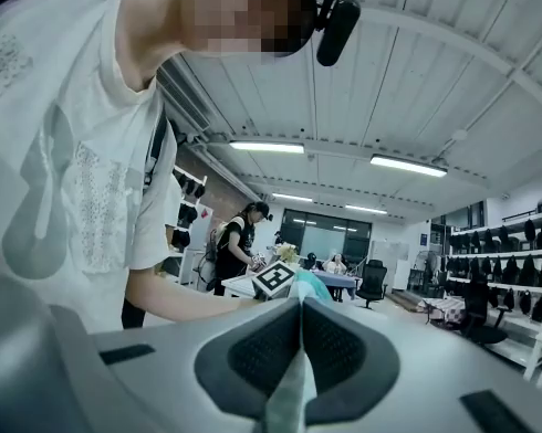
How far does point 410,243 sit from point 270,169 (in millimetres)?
4999

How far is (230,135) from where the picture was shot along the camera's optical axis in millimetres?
3052

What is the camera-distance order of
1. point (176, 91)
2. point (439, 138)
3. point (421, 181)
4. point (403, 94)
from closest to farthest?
point (403, 94) < point (439, 138) < point (176, 91) < point (421, 181)

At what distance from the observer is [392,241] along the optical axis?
4.44m

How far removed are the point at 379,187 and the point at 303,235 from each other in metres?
2.72

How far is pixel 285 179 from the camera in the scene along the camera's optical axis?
466.0 centimetres

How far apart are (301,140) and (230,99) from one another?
4.187ft

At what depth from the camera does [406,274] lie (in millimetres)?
4238

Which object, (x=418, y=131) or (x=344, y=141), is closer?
(x=418, y=131)

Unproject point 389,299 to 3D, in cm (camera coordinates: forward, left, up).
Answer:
(382.6, -339.3, -251.0)

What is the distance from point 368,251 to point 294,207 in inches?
110.24

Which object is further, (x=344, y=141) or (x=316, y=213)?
(x=316, y=213)

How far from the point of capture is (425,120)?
4.386 feet

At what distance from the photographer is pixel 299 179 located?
4.40 m

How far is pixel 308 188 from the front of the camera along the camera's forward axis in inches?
178.20

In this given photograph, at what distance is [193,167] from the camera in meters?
3.71

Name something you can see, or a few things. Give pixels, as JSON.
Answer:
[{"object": "pouch", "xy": [284, 403]}]

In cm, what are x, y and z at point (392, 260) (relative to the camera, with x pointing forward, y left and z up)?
(443.0, -386.0, -145.2)
